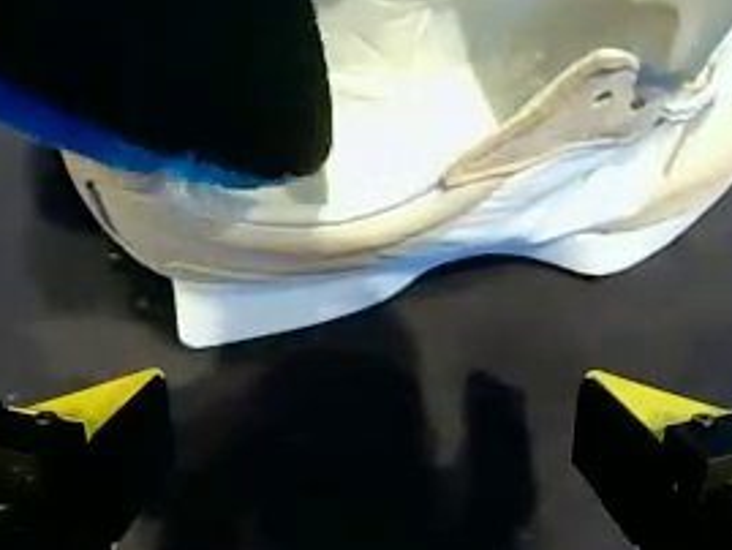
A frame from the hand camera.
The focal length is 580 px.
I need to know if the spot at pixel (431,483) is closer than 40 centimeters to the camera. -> Yes.
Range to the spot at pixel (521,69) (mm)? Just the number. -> 181
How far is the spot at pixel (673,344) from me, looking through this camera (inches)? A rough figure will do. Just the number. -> 8
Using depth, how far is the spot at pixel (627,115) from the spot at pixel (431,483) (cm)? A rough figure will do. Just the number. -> 14
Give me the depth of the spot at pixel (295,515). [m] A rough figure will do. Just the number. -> 0.18
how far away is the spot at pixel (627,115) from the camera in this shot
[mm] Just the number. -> 115
